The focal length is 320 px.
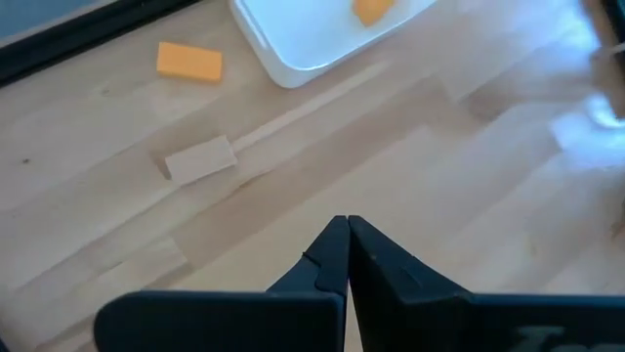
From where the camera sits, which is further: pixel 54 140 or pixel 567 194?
pixel 567 194

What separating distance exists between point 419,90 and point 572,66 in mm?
269

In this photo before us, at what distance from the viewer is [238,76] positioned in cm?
34.5

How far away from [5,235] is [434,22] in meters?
0.523

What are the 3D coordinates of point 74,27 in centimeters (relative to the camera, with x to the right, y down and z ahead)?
(-22.7, -14.3, 29.5)

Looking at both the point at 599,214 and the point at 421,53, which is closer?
the point at 421,53

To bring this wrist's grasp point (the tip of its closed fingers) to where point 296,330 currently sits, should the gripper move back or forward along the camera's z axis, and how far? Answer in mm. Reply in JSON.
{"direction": "back", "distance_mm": 74}

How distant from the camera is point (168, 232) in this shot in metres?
0.320

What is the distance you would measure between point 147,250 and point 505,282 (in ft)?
1.444

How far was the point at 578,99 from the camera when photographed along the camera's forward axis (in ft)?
1.538

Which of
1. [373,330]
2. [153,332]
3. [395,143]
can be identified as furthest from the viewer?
[395,143]

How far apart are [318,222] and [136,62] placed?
0.254 meters

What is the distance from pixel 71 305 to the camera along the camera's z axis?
296 mm

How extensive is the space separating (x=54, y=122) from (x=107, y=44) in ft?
0.303

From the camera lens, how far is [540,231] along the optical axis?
43.9 centimetres

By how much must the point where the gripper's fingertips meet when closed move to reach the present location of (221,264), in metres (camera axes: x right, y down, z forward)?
(-0.109, 0.070, 0.222)

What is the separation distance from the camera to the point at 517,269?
1.397 ft

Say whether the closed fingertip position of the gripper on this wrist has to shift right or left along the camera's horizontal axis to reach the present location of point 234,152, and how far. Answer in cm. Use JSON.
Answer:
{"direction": "left", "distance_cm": 9.7}

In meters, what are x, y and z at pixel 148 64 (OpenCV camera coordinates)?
(-0.171, -0.119, 0.323)

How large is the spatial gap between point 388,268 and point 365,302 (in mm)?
13

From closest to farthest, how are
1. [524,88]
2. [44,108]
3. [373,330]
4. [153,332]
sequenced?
[153,332] < [373,330] < [44,108] < [524,88]

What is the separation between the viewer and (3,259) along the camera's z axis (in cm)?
28.4

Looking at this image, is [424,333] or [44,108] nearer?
[424,333]

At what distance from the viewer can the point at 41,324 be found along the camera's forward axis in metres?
0.289

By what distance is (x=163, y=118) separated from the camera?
12.75 inches

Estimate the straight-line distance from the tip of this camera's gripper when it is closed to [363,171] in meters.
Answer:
0.273

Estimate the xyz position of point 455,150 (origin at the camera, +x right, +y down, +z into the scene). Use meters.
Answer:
(0.182, -0.038, 0.410)
